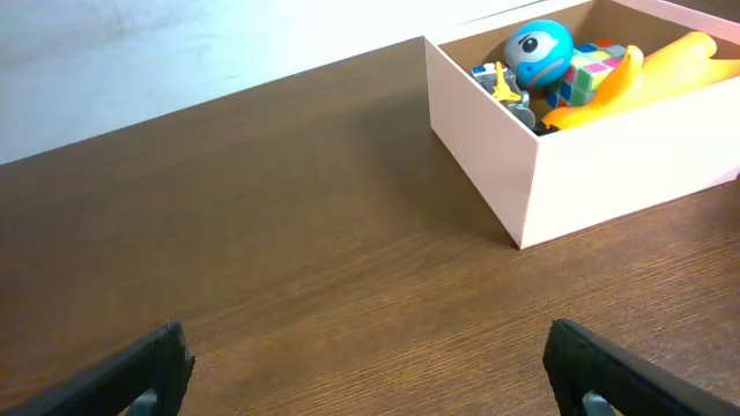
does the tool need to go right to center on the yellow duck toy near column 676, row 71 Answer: yes
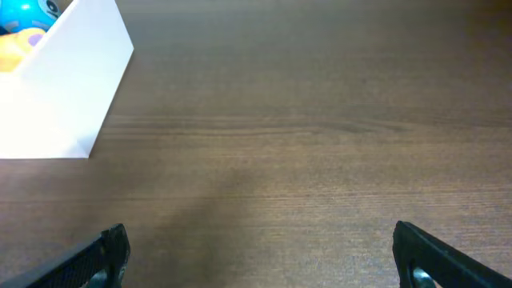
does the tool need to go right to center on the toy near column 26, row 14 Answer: no
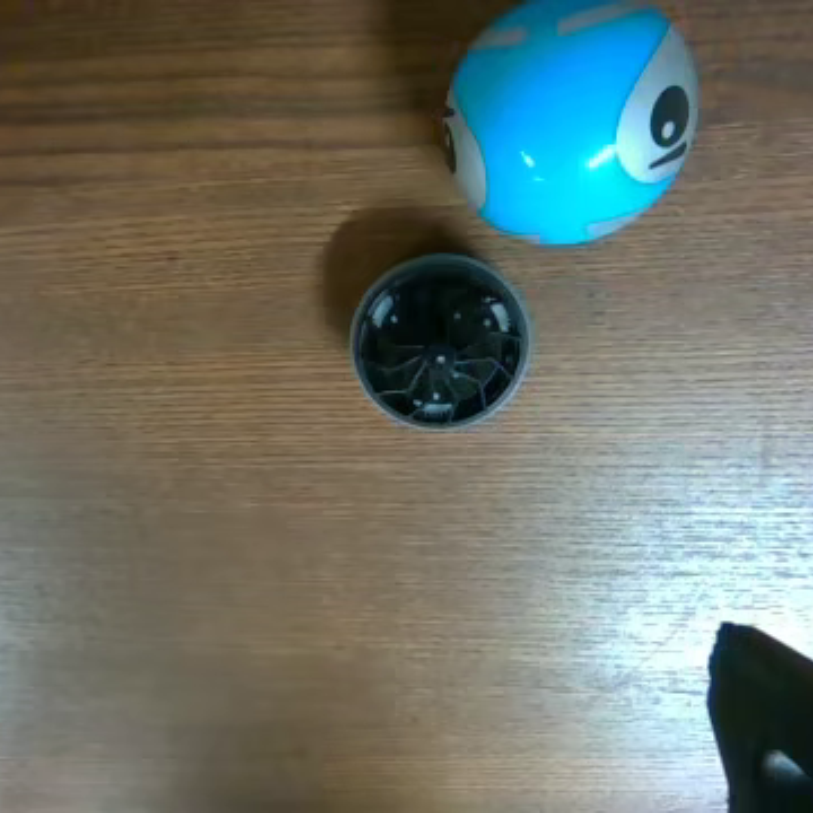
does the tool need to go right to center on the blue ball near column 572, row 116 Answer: yes
